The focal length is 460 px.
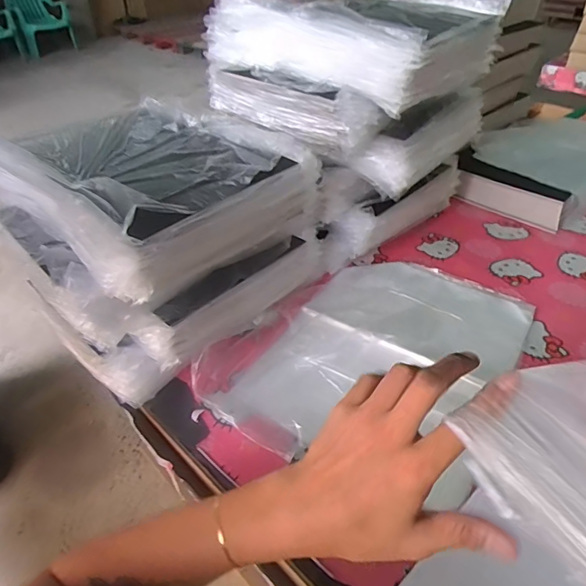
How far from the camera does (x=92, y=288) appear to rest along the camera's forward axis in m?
0.500

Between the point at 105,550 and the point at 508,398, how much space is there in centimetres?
30.6

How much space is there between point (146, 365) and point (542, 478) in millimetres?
474

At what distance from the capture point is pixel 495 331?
73.5cm

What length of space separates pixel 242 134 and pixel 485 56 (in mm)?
455

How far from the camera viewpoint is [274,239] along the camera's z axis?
69.5 cm

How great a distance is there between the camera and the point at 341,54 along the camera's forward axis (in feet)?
2.196

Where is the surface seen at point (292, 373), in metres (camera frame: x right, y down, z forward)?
(-0.002, 0.114, 0.657)

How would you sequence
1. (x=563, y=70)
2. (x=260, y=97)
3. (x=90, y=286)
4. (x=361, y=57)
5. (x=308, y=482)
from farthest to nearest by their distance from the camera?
(x=563, y=70), (x=260, y=97), (x=361, y=57), (x=90, y=286), (x=308, y=482)

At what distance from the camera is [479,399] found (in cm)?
29.5

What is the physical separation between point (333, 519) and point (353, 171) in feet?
1.886

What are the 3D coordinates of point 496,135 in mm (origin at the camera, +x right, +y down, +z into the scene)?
(511, -395, 1170)

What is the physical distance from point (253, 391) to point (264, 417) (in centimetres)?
4.2

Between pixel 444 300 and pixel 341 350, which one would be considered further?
pixel 444 300

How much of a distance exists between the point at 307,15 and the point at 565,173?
27.60 inches

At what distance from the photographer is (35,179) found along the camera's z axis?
66.7cm

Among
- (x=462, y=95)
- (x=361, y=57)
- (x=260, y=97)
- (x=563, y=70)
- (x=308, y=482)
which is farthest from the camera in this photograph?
(x=563, y=70)

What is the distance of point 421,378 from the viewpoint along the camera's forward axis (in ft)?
0.989

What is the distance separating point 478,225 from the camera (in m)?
0.992

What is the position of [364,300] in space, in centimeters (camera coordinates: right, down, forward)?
(11.9, 1.3, 77.8)

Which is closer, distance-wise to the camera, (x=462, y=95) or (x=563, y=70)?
(x=462, y=95)

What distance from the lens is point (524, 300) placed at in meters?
0.794

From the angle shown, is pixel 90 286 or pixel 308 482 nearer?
pixel 308 482
